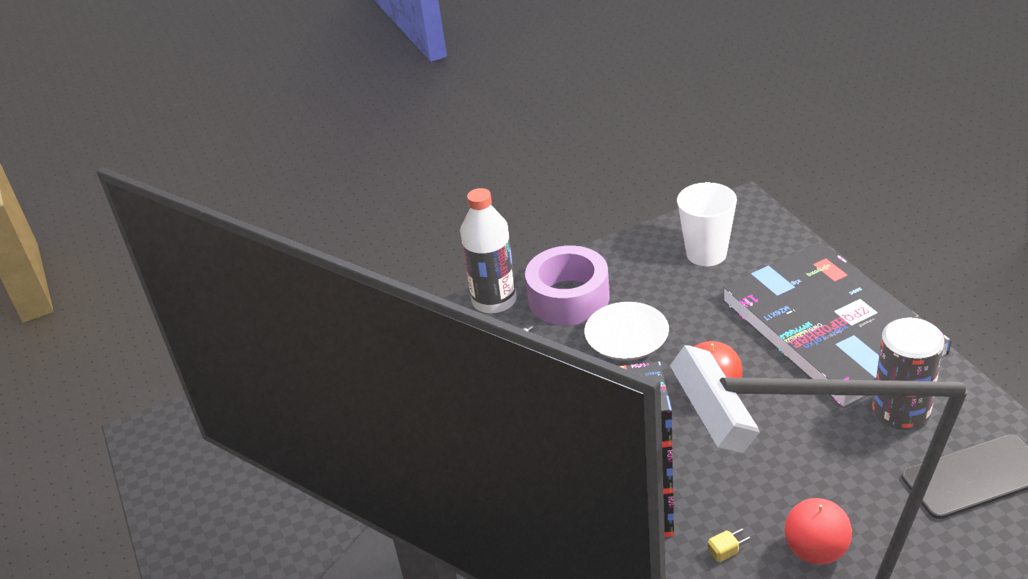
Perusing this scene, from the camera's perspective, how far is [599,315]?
1.511 meters

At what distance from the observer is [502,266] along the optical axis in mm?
1525

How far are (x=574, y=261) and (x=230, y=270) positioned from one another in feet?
2.126

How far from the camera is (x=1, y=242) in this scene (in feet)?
9.009

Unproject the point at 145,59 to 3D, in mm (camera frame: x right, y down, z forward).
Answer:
(-1268, -788, 3948)

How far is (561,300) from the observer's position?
150.7 cm

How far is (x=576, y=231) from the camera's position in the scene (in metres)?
2.956

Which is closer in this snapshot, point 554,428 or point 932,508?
point 554,428

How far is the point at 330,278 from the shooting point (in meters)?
0.938

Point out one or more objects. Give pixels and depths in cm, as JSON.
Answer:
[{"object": "plug", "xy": [725, 544], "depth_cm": 121.3}]

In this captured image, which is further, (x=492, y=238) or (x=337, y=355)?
(x=492, y=238)

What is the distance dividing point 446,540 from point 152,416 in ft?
1.844

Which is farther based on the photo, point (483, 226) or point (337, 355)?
point (483, 226)

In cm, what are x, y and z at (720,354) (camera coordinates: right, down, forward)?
(24.6, 7.7, 136.9)

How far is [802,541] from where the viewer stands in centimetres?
117.6

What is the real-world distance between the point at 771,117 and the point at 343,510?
7.806 ft

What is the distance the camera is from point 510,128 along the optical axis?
337.0 cm

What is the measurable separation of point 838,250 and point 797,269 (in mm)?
1319
